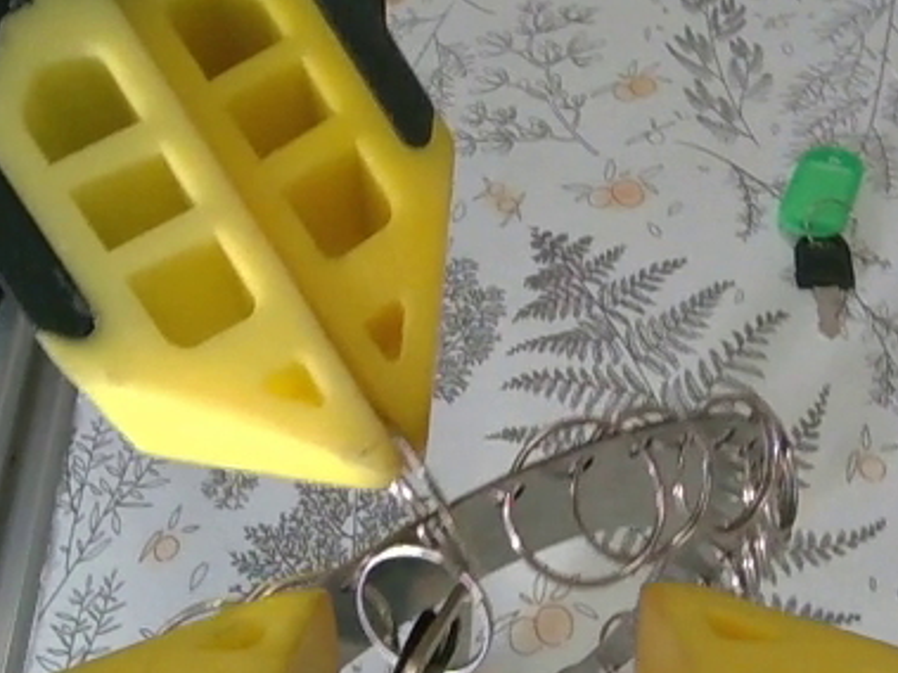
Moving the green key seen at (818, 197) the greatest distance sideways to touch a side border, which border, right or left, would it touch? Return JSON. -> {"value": "left"}
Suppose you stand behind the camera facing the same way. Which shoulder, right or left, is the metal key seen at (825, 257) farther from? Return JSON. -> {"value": "left"}
